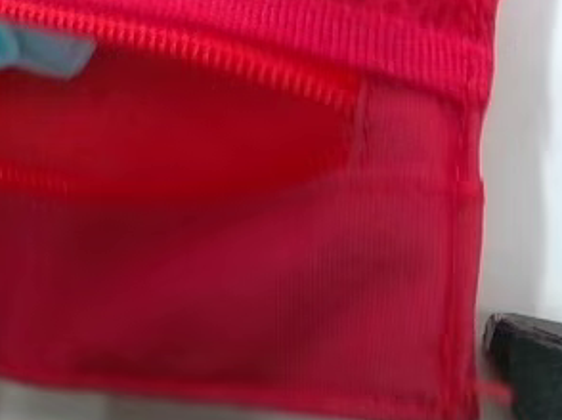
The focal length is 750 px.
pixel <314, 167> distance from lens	107 mm.
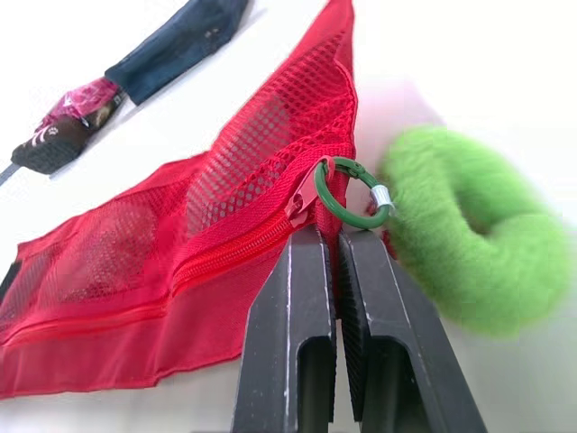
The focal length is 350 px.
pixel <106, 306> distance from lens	188 mm.
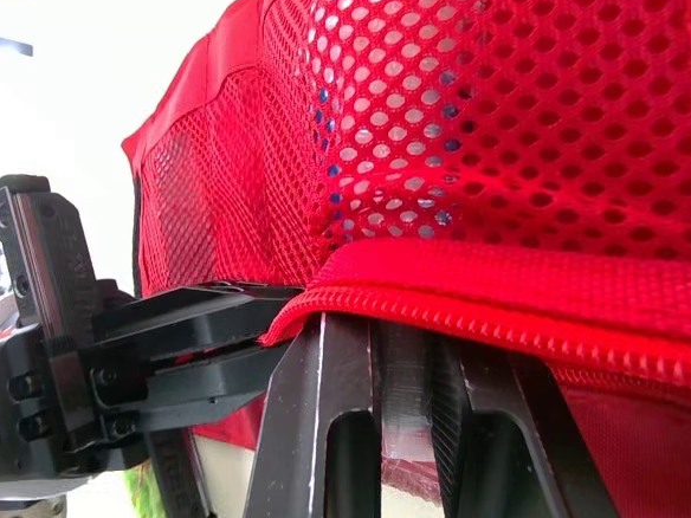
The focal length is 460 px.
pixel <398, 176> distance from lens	89 mm.
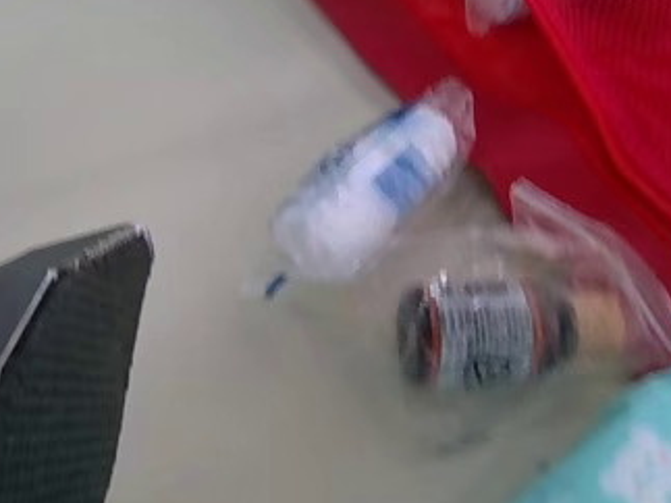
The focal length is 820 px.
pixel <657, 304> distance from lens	239 mm.
